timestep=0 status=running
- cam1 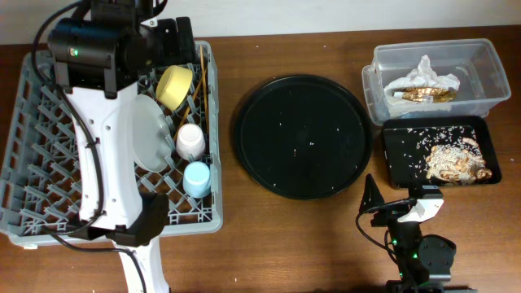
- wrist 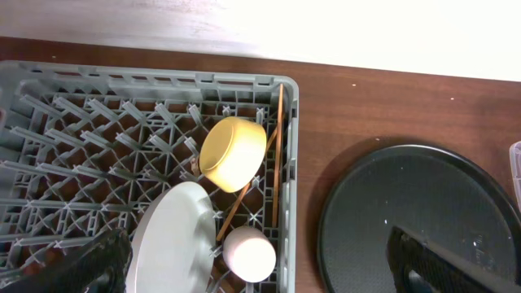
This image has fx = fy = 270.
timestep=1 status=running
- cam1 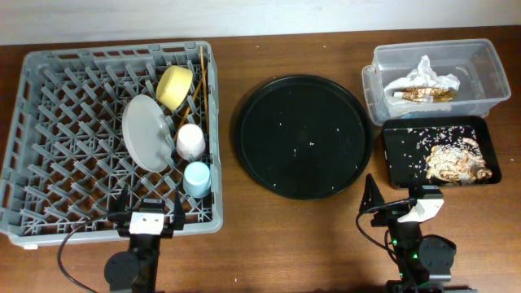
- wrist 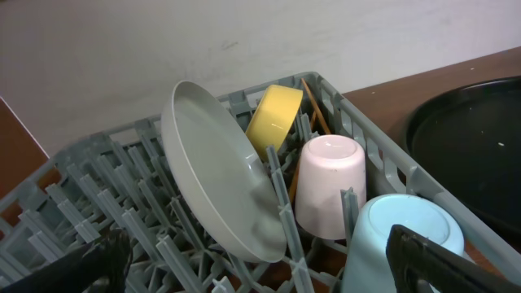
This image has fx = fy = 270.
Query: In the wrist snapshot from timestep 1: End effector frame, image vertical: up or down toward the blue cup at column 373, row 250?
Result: It has to go down to point at the blue cup at column 373, row 250.
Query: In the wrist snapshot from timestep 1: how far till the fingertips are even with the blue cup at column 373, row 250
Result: Around 4.0 cm forward.
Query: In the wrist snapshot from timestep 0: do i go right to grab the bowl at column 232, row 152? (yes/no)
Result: No.
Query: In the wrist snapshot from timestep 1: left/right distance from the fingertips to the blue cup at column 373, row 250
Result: Best guess: 6.6 cm right.
